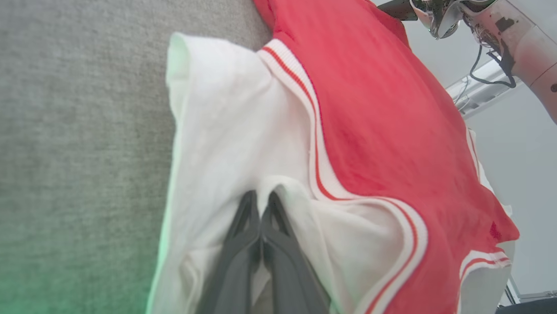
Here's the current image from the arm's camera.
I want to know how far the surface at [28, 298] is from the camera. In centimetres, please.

About 4.6 cm.

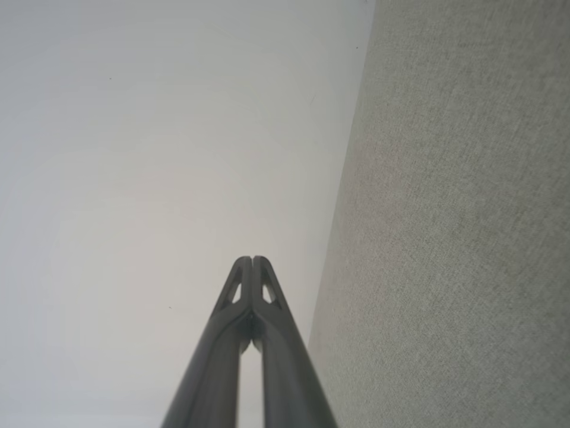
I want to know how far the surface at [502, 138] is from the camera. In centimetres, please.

About 15.2 cm.

